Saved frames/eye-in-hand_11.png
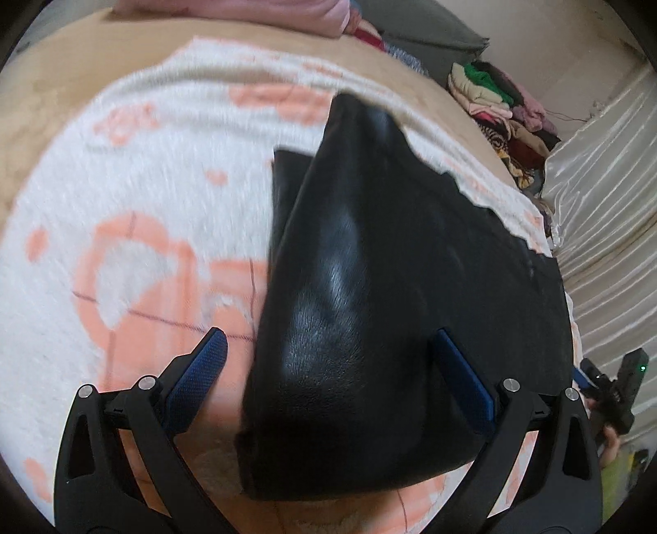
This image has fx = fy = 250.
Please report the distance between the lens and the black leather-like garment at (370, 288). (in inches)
about 4.8 inches
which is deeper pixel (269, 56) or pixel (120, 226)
pixel (269, 56)
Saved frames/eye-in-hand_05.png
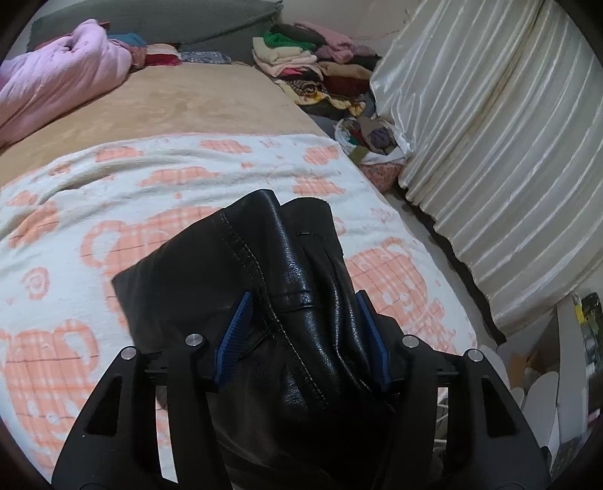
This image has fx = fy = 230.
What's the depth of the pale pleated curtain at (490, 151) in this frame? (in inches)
about 40.9 inches
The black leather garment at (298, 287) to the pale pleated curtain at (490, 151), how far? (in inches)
about 65.3 inches
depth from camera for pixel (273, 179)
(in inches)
about 20.3 inches
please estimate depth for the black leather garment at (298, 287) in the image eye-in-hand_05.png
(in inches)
about 3.9 inches
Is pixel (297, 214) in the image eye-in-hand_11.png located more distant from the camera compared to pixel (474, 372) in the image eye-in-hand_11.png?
yes
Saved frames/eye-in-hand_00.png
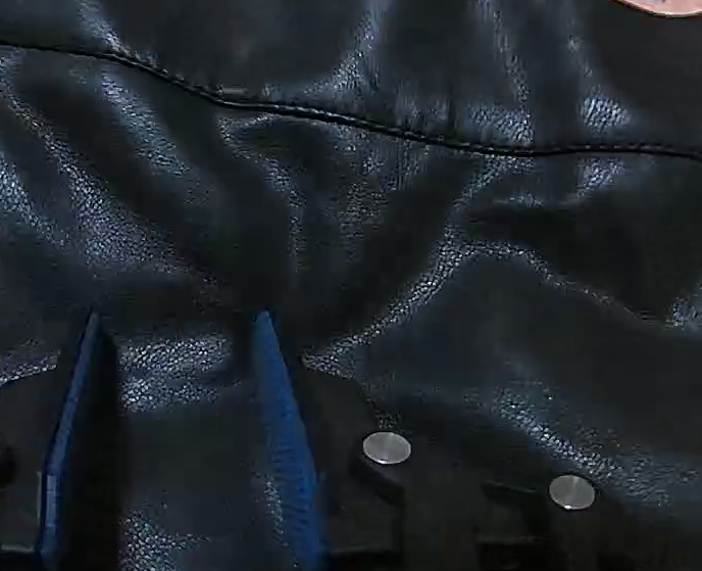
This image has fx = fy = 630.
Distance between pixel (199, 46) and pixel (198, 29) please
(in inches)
about 0.2 inches
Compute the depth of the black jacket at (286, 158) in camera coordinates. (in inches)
about 5.1 inches
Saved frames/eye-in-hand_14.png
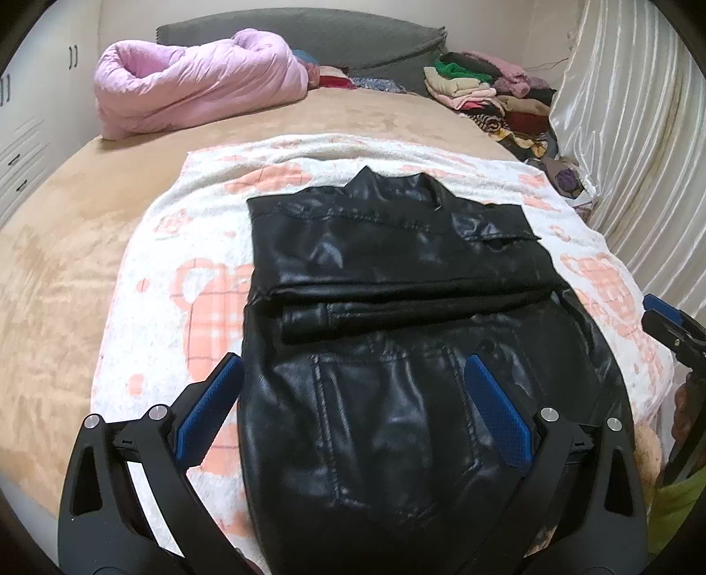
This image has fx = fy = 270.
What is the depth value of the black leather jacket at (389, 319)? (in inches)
about 10.3 inches
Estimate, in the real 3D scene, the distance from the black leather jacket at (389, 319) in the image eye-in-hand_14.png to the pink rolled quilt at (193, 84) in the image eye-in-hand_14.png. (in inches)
about 36.0 inches
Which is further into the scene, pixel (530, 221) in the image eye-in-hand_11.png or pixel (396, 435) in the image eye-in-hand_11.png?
pixel (530, 221) in the image eye-in-hand_11.png
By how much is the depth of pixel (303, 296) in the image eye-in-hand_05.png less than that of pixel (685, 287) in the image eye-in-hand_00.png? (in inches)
1.0 inches
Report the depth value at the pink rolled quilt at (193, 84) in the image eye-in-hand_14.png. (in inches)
about 22.6 inches
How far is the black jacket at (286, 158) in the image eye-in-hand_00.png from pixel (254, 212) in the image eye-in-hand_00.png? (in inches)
about 0.5 inches
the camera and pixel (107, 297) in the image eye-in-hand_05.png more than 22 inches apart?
no
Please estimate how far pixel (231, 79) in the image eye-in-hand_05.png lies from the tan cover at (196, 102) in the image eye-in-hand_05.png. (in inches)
about 18.4 inches
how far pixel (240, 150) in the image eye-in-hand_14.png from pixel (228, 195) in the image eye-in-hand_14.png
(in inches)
about 7.6 inches
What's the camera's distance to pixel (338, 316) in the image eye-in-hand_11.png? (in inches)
about 4.4 inches
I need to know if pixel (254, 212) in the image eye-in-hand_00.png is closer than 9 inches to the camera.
yes
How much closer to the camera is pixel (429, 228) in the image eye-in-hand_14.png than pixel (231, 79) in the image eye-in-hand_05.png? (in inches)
25.1 inches
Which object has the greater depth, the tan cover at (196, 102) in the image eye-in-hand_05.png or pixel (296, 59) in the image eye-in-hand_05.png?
pixel (296, 59) in the image eye-in-hand_05.png
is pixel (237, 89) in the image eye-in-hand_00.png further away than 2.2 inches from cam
yes
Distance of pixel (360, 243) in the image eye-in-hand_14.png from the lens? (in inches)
about 11.9 inches
